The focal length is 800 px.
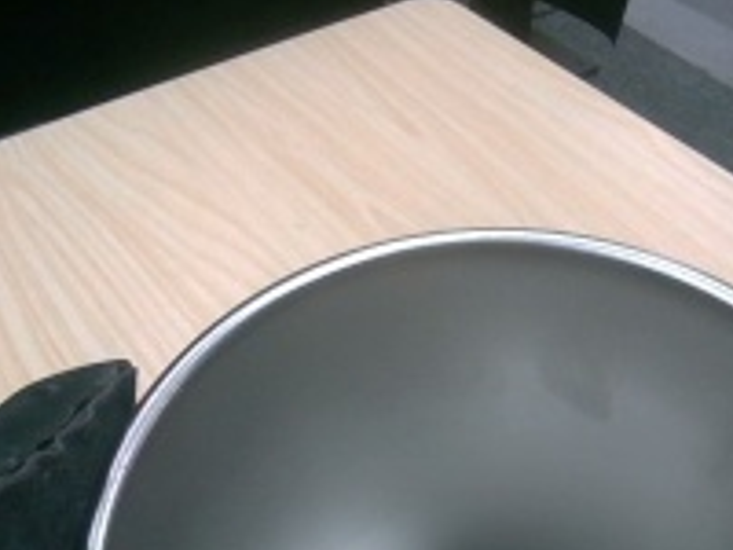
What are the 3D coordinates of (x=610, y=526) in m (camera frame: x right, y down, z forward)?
(0.030, 0.031, 0.095)

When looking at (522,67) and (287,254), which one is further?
(522,67)

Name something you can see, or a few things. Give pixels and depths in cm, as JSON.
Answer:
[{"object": "cup", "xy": [522, 540], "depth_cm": 10.3}]

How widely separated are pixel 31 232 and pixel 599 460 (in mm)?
354

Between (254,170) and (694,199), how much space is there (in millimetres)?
225

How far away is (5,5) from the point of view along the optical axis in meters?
0.705

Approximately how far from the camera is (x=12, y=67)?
28.98 inches

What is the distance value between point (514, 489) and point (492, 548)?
1.0 cm

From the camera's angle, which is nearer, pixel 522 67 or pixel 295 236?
pixel 295 236

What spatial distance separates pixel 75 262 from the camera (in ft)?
1.236

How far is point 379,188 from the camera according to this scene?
40.9cm

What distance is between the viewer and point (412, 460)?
9.9cm

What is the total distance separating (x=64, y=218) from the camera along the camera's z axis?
399 millimetres

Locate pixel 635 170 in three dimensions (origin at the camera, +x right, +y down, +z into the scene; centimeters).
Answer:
(14.2, -5.4, 41.4)

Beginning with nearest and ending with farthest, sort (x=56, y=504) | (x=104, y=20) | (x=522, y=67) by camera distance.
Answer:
(x=56, y=504), (x=522, y=67), (x=104, y=20)

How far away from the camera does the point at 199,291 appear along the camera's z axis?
0.362 m

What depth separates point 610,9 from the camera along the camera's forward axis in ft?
4.394

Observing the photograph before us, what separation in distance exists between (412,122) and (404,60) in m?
0.065
